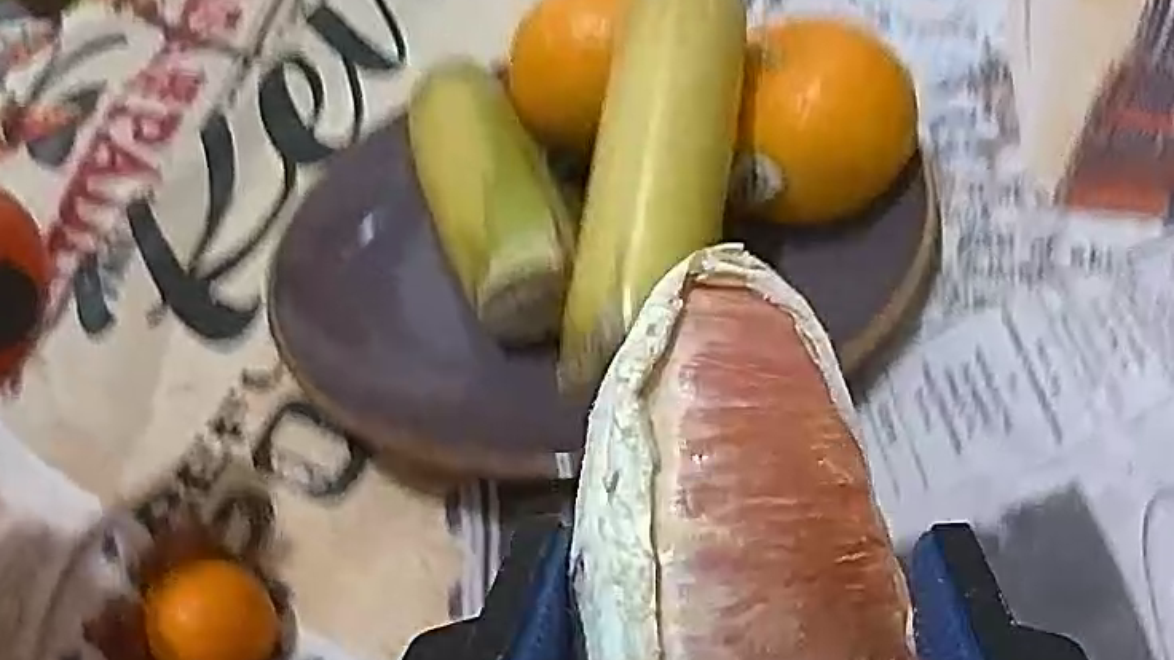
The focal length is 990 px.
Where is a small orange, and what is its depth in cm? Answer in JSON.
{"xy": [831, 101], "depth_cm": 25.7}
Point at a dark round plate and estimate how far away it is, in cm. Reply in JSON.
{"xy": [380, 338], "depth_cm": 26.3}
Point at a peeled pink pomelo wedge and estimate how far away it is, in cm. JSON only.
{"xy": [734, 576], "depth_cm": 10.1}
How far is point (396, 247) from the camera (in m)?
0.292
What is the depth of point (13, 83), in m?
0.369
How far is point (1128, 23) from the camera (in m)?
0.318
